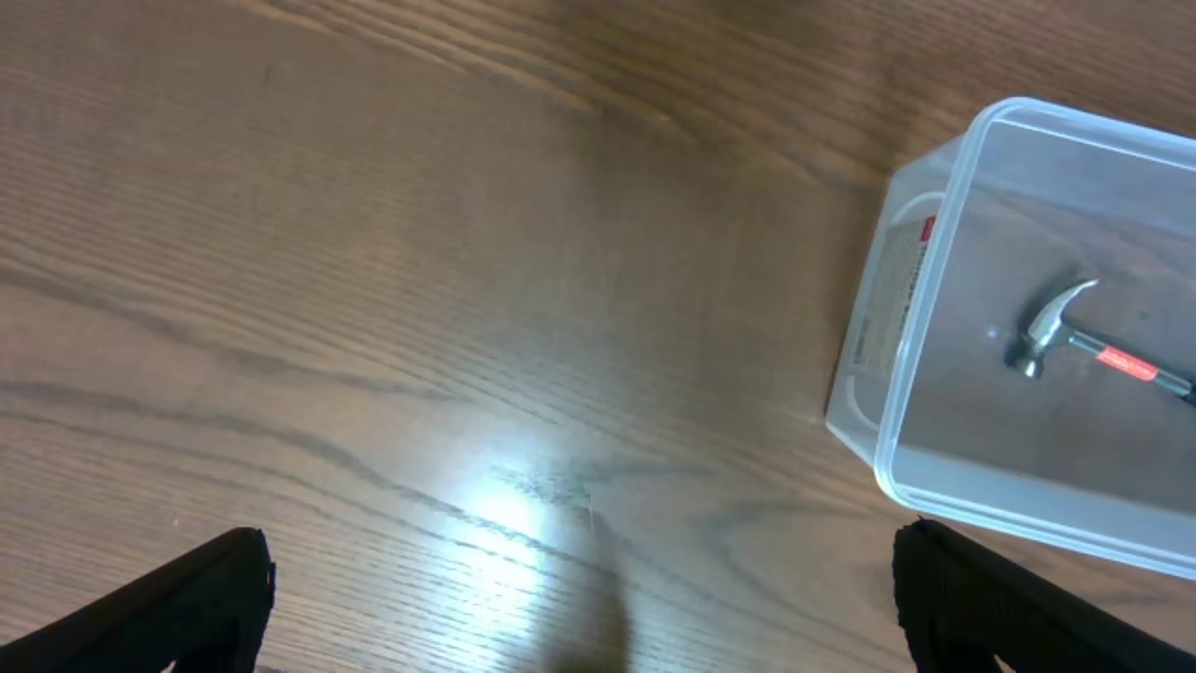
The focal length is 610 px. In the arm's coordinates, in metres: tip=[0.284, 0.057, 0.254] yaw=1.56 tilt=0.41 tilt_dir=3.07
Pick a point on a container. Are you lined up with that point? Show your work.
Container: at (1049, 204)
Spot straight below the gripper: (587, 372)
Error right in the image ≈ 0.272 m
Error up in the image ≈ 0.103 m
Image right, in the arm's axes = (cos(yaw), sin(yaw)) = (cos(1.56), sin(1.56)) = (0.011, 1.000)
Image up, in the arm's axes = (-sin(yaw), cos(yaw)) = (-1.000, 0.011)
Move = error right × image right + error up × image up = 0.272 × (0.011, 1.000) + 0.103 × (-1.000, 0.011) = (-0.100, 0.273) m
Target = tip + move = (0.284, 0.057) + (-0.100, 0.273) = (0.184, 0.330) m
Distance to move = √((-0.100)² + 0.273²) = 0.291 m
Lined up (within 0.02 m)? 0.291 ≥ 0.02, so no
